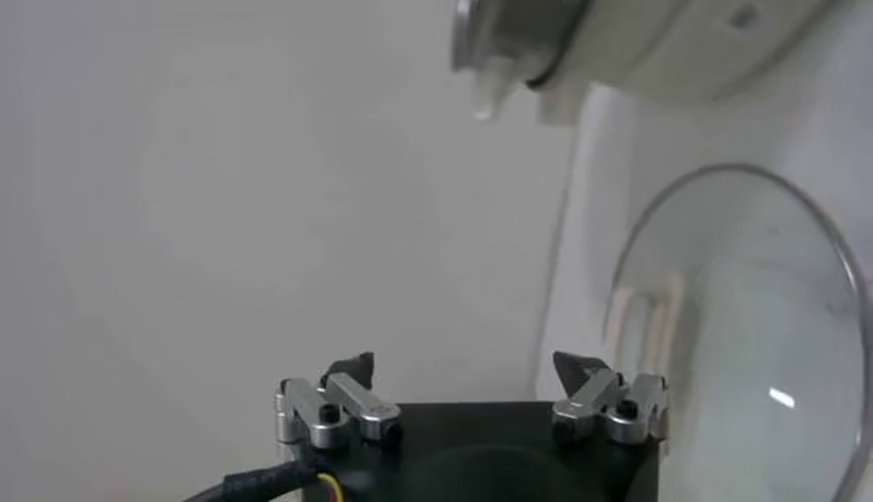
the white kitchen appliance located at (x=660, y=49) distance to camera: 11.6 in.
